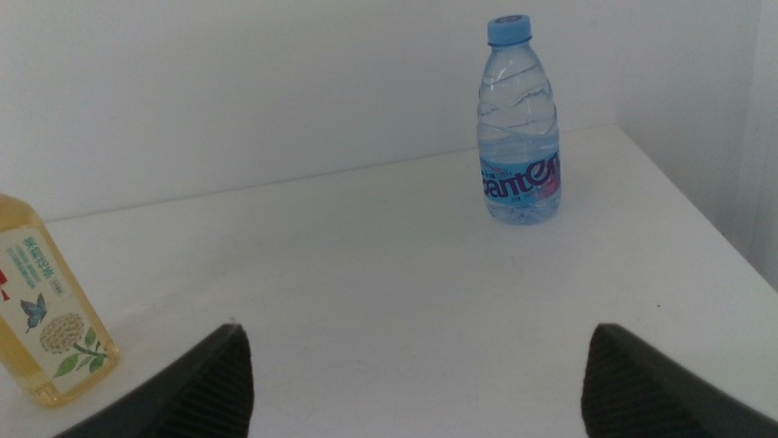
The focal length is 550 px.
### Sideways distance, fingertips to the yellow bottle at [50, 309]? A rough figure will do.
left: 228 mm

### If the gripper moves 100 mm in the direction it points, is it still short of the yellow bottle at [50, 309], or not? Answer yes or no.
yes

